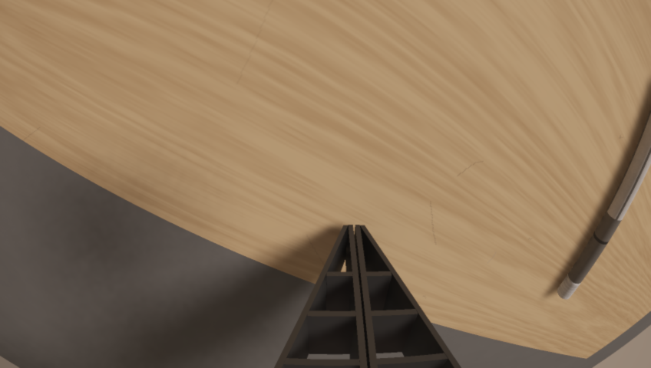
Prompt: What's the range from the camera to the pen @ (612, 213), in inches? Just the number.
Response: 4.1

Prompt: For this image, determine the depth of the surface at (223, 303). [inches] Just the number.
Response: 5.4

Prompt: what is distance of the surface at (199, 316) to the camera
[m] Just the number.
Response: 0.146

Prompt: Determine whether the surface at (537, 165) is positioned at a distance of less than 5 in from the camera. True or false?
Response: true

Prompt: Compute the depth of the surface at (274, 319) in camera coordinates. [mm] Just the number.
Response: 146

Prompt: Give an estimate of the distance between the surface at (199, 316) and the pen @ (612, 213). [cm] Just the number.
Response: 19.8

